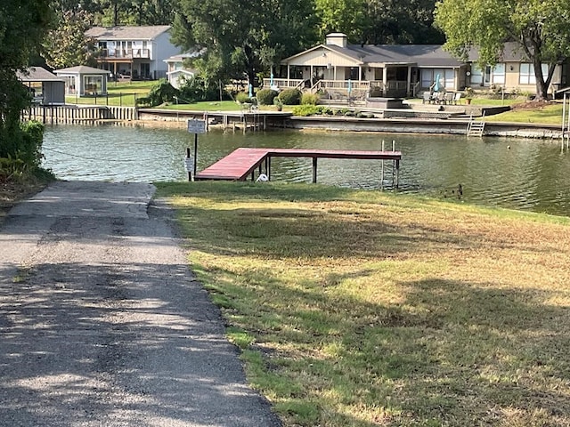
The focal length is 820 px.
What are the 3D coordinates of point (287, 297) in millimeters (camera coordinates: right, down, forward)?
(23, 851, 8289)

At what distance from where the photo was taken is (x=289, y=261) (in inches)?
404

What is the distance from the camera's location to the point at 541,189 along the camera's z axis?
93.4 ft

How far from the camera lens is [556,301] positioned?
8.72 meters

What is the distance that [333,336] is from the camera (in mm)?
7020

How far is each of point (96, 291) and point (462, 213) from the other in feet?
34.0

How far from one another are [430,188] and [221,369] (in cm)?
2311

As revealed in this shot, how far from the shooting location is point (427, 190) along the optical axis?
27.6 meters

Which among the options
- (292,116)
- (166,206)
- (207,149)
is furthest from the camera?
(292,116)

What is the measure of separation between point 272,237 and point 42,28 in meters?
6.48

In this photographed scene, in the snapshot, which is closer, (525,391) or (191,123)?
(525,391)

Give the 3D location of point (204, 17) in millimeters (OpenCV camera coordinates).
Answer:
(-6248, -15222, 63562)

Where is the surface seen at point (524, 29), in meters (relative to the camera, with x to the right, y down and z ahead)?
(15.19, -11.68, 52.09)

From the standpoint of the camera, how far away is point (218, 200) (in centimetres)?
1619

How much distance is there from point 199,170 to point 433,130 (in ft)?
69.0

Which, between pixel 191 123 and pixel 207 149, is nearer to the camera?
pixel 191 123

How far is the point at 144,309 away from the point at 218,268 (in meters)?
1.99

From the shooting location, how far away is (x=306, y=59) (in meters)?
63.6

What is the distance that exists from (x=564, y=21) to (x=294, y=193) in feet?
120

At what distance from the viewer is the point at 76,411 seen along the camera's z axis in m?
5.09

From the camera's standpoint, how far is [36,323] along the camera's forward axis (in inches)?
274

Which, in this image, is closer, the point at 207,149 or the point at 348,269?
the point at 348,269

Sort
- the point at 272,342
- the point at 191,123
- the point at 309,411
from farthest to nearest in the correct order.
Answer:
1. the point at 191,123
2. the point at 272,342
3. the point at 309,411
